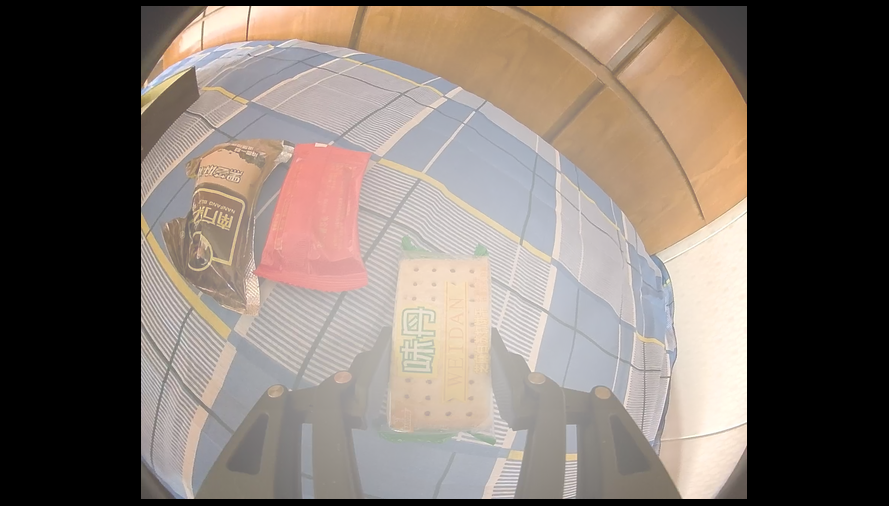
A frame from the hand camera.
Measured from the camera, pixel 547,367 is 15.1 cm away.
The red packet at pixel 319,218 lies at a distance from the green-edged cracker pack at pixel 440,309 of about 8.0 cm.
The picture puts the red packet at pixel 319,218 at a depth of 11.2 cm.
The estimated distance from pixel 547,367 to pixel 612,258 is 19.6 cm.
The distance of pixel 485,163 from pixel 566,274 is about 12.9 cm.
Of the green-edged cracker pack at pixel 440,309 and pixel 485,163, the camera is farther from pixel 485,163.
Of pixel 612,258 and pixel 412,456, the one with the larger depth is pixel 612,258.
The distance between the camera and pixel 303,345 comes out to 10.0 cm.
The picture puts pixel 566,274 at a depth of 19.3 cm.
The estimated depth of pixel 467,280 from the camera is 11.4 cm.
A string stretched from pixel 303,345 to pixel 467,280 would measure 9.0 cm.
